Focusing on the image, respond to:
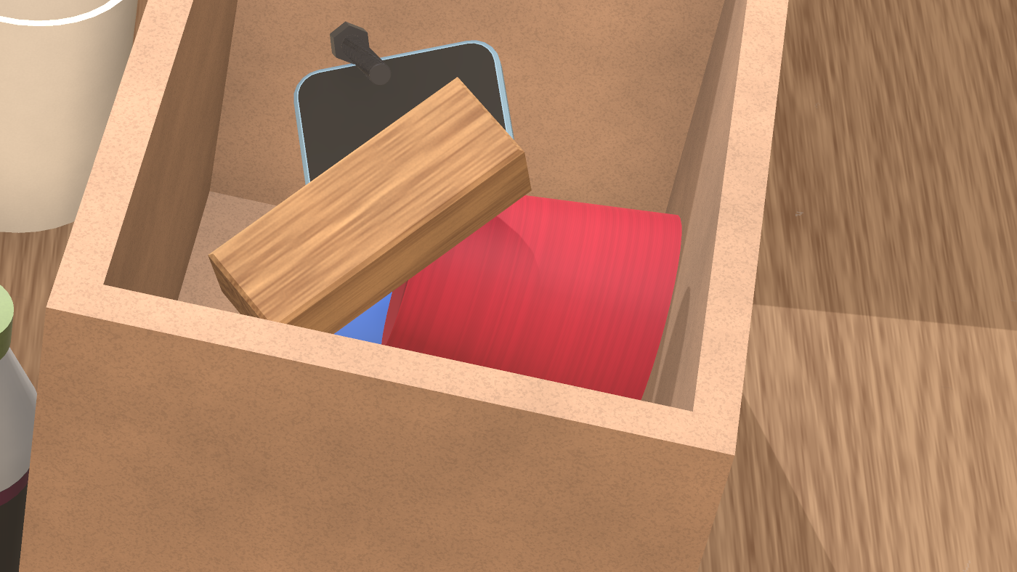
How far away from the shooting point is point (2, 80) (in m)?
1.242

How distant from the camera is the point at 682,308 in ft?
3.640

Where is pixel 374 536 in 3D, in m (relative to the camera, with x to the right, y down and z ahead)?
(-0.040, 0.074, 1.018)

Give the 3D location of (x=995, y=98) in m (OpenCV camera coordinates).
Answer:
(0.206, -0.080, 1.449)

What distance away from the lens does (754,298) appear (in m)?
1.339

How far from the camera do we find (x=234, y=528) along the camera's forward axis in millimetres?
1024

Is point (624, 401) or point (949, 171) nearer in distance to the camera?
point (624, 401)

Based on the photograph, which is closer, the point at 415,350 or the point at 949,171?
the point at 415,350

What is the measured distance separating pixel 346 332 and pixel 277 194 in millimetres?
206

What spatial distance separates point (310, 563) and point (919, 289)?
15.93 inches

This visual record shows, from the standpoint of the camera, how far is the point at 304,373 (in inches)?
38.34

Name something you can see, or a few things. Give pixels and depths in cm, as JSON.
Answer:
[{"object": "block", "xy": [375, 215], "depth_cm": 104.9}]

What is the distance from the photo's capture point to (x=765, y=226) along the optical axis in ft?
4.493

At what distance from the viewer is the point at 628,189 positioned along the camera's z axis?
1296mm

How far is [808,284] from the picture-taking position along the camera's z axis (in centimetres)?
135.0

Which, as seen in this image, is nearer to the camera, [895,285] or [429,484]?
[429,484]

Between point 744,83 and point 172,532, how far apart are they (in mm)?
232

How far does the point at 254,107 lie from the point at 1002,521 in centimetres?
32.1
